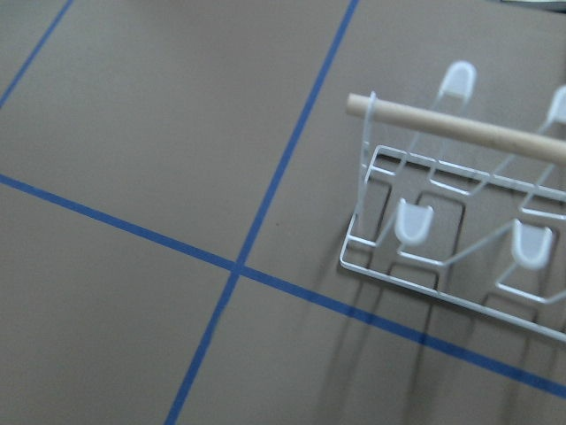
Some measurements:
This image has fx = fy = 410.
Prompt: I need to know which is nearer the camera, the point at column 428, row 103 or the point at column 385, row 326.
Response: point at column 385, row 326

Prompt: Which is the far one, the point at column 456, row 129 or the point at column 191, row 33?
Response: point at column 191, row 33

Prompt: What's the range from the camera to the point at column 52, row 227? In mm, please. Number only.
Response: 462

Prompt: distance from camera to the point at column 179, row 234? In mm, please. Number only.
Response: 436

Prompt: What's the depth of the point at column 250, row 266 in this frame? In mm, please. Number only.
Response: 412

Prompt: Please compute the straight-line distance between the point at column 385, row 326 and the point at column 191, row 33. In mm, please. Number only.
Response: 434

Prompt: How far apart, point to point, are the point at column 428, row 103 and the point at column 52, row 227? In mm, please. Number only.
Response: 443

